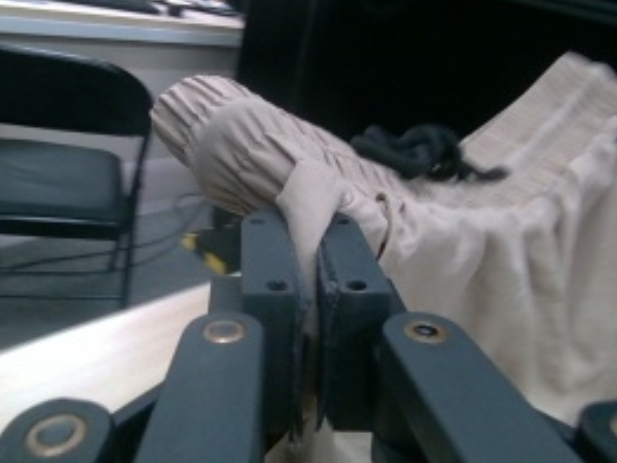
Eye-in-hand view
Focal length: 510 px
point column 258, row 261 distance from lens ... 8.9 cm.
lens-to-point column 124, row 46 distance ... 158.9 cm.
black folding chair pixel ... column 29, row 159
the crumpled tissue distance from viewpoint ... Not in view.
